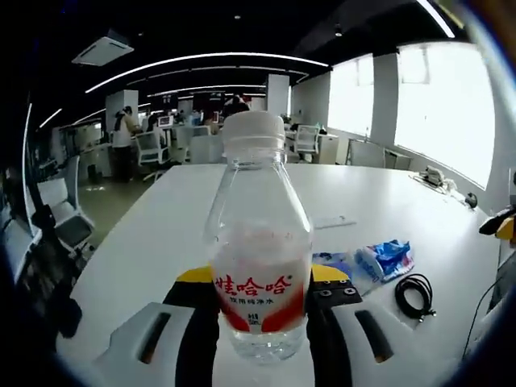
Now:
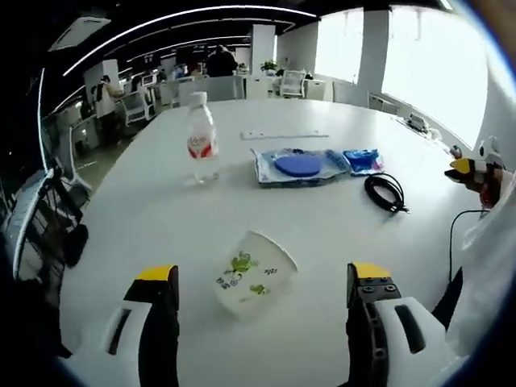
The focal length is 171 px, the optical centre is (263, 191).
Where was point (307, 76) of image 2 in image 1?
[321, 131]
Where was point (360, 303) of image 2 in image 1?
on the gripper
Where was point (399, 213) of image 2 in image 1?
[426, 317]
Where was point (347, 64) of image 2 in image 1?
[359, 115]
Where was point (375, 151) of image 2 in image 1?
[406, 244]
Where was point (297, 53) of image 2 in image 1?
[310, 105]
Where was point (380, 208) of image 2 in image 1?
[407, 317]
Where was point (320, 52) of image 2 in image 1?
[333, 104]
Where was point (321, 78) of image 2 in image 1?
[334, 133]
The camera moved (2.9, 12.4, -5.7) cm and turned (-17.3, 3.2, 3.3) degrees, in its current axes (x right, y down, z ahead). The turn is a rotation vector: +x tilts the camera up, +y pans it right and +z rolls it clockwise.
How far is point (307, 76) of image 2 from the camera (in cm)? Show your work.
Same point in image 1: (321, 131)
Lens distortion: too large to triangulate
Depth by eye ≈ 281.3 cm
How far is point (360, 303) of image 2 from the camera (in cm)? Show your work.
Same point in image 1: it moves with the camera, so can't triangulate
Depth by eye ≈ 5.8 cm
